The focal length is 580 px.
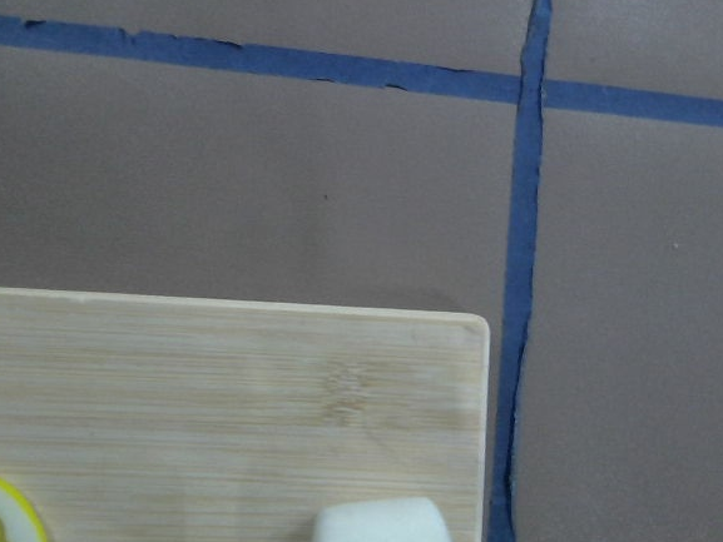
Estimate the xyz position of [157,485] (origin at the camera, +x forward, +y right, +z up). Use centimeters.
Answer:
(16.4, -5.7, -6.0)

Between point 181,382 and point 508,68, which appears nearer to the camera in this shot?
point 181,382

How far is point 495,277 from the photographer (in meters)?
0.191

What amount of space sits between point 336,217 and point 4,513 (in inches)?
4.91

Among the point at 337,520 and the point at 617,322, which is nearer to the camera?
the point at 337,520

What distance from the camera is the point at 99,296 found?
0.168 meters

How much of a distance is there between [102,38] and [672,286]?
0.204m

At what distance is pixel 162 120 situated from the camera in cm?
18.5

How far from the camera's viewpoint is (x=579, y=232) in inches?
7.69

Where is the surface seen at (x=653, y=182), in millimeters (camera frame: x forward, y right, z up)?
(199, 100, 31)

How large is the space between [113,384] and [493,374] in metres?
0.115

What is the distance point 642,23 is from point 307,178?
5.10 inches

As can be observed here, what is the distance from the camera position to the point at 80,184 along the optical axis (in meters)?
0.181

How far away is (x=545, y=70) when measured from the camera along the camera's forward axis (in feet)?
0.648

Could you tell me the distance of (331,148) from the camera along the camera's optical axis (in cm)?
18.9

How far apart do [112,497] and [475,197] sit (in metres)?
0.141

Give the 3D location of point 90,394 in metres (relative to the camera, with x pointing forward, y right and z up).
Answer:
(0.164, -0.076, -0.035)

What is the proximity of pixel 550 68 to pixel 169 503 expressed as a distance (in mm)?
182

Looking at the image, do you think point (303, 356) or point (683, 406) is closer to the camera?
point (303, 356)

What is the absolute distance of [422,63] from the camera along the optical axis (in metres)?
0.194

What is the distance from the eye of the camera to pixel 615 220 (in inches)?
7.74
